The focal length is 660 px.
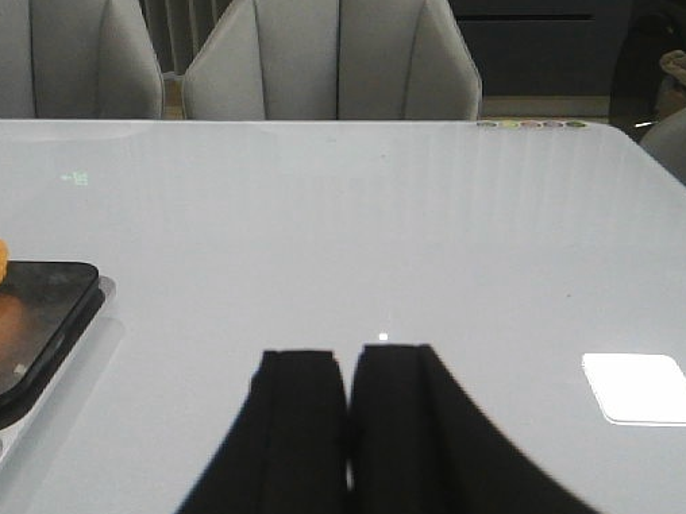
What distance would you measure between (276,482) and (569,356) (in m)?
0.389

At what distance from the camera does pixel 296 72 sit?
1.131 metres

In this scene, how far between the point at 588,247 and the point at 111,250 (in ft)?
1.316

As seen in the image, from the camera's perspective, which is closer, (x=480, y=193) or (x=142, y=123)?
(x=480, y=193)

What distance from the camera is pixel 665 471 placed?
35.3 centimetres

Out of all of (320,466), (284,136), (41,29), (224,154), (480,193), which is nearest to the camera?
(320,466)

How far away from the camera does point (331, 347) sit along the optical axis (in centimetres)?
44.0

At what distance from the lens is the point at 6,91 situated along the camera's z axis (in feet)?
3.742

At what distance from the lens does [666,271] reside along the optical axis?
0.533 meters

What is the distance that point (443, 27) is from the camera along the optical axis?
3.419 ft

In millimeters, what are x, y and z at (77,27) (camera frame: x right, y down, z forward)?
(-448, -388, 1103)

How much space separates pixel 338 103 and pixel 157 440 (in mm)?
886

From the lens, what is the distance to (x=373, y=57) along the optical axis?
3.645 ft

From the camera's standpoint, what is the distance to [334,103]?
1164 mm

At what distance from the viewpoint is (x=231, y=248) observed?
0.560 metres

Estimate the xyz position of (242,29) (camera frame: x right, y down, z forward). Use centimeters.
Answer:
(-16.7, -37.9, 108.5)

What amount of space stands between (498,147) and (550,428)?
1.538ft

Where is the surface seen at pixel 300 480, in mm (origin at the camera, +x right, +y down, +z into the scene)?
(-5, 27, 81)

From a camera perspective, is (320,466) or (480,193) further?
(480,193)

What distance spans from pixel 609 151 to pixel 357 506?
77.0cm

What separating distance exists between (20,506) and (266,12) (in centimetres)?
93.9

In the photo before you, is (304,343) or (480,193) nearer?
(304,343)

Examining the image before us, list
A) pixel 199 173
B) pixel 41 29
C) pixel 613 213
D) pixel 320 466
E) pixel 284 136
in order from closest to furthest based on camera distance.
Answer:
1. pixel 320 466
2. pixel 613 213
3. pixel 199 173
4. pixel 284 136
5. pixel 41 29
